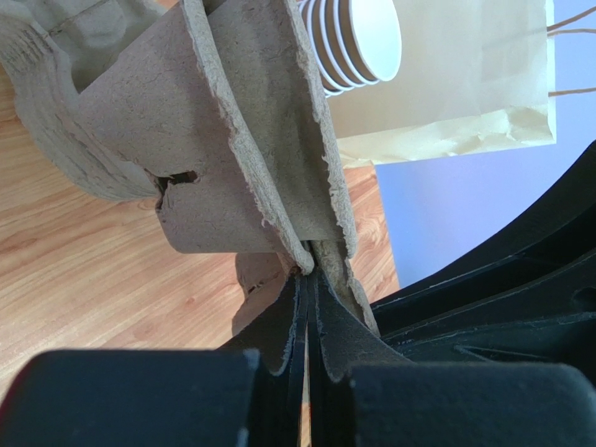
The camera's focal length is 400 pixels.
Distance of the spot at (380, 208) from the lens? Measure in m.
Close to 0.684 meters.

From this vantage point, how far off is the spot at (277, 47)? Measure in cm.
10.4 centimeters from the camera.

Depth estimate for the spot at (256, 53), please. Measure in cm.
About 10.7 centimeters.

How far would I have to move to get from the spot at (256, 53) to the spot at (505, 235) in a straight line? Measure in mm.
They're about 113 millimeters apart.

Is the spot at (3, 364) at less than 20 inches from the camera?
Yes.

